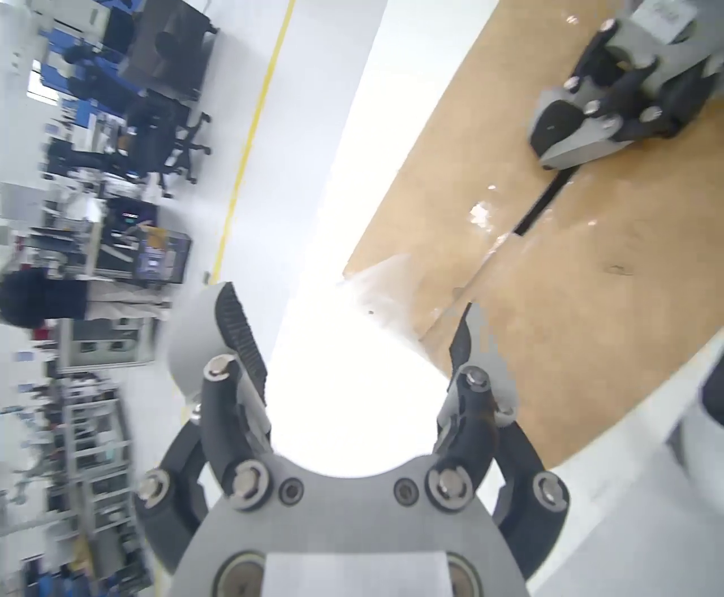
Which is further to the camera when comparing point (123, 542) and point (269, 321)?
point (123, 542)

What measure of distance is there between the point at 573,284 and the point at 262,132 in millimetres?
2267

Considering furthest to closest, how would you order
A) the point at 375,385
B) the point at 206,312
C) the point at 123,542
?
the point at 123,542 → the point at 375,385 → the point at 206,312

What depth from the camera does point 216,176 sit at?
2.325m

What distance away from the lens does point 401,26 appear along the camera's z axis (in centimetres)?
44.6

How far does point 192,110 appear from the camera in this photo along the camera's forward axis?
111.15 inches

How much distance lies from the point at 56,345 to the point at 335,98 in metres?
3.331

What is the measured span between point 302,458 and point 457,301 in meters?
0.518

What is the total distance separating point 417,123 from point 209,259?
2311 mm

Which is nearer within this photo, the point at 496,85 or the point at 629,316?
the point at 629,316

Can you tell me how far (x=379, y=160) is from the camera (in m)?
0.469

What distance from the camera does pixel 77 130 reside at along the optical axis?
2862mm

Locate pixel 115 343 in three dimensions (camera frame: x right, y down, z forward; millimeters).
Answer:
(-2569, 460, 2812)

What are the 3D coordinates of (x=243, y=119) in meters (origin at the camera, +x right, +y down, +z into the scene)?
(-0.869, -1.453, 2.094)

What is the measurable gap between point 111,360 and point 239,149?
2.626 meters

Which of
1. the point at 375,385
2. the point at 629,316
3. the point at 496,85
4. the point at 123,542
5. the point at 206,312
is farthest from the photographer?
the point at 123,542

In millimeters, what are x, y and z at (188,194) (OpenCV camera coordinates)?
(-1698, -1105, 2727)

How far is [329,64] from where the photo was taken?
1.502 meters

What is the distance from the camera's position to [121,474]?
3.570m

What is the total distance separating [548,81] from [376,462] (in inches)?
20.28

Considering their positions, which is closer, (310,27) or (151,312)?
(310,27)

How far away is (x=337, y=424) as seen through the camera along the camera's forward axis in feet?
1.661

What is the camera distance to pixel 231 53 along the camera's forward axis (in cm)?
234.5
